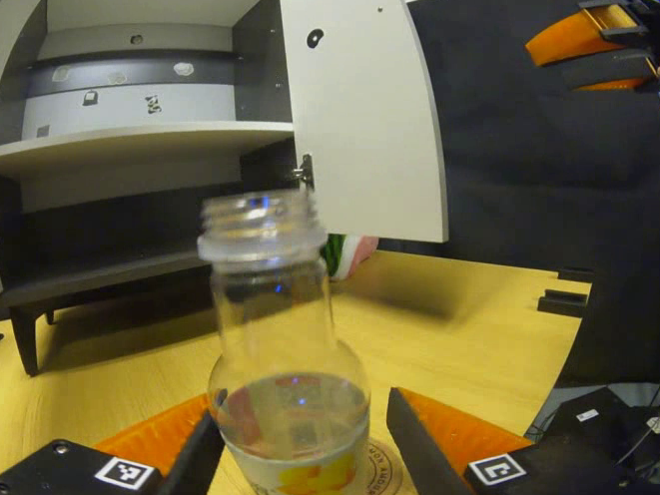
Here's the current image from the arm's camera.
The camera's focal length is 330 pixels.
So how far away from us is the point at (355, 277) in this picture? ~64 cm.
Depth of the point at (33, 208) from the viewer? ~41 cm.
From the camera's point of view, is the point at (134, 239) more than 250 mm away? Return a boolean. True
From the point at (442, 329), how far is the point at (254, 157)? ~50 cm.
